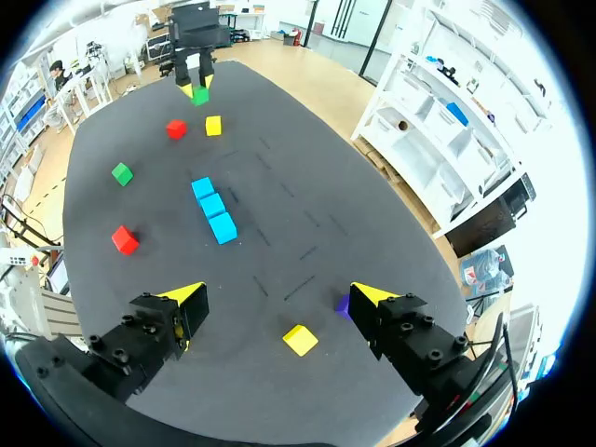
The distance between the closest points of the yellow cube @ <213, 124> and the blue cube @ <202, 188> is 13.7 centimetres.
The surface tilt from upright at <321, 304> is 90 deg.
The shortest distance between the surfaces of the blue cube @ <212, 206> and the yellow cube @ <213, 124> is 16.9 centimetres.
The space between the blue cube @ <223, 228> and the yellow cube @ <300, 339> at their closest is 14.5 centimetres.
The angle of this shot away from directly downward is 28 deg.
